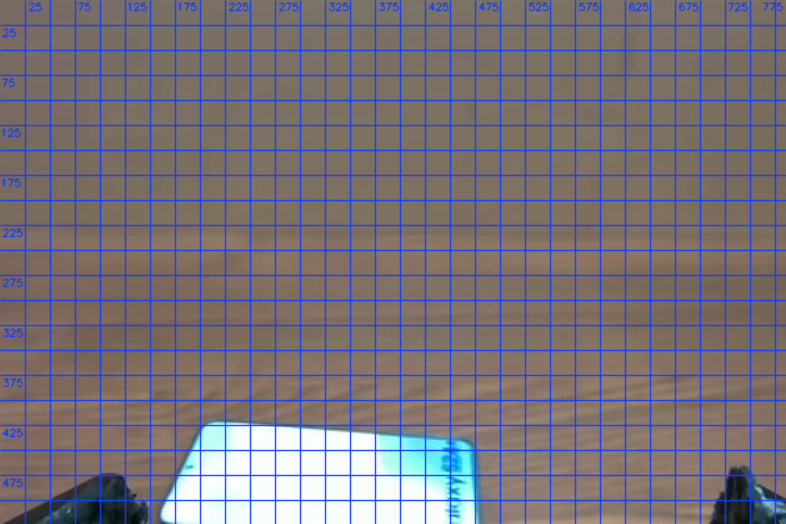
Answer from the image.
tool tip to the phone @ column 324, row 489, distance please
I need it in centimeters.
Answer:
Approximately 23.8 cm.
